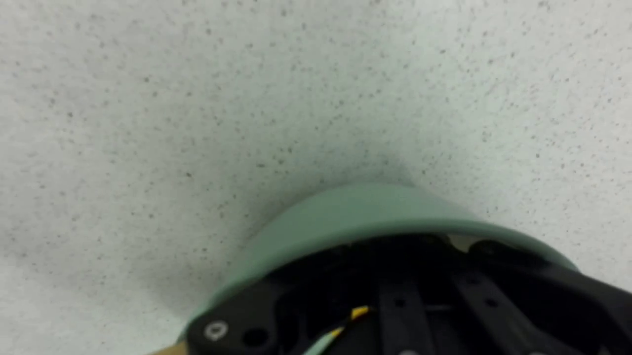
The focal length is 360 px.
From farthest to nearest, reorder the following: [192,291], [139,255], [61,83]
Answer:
[192,291] > [139,255] > [61,83]

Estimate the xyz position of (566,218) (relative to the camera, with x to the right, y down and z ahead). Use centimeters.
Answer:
(15.4, 2.5, 22.5)

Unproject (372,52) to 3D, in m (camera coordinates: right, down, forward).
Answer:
(0.023, -0.054, 0.155)

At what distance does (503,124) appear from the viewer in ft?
0.596

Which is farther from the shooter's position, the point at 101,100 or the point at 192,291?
the point at 192,291

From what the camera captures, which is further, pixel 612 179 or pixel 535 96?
pixel 612 179

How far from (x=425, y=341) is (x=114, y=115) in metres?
0.153

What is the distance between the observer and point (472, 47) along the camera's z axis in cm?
15.8

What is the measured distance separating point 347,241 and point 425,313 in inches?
1.31

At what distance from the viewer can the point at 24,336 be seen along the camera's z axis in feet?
0.756

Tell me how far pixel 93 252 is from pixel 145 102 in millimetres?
99

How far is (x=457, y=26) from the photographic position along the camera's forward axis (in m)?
0.152

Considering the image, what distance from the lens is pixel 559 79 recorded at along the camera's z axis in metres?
0.171

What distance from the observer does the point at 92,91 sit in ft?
0.501

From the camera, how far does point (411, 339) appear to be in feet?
0.244

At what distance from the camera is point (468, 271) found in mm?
102

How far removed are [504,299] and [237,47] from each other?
130mm

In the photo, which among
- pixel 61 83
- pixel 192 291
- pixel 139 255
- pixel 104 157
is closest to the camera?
pixel 61 83

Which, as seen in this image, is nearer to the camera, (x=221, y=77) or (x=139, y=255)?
(x=221, y=77)

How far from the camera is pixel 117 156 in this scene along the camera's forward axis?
0.559 ft

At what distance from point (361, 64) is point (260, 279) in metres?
0.101

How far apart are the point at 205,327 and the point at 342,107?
11.3cm

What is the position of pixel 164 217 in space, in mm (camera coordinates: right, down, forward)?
(-81, 21, 193)
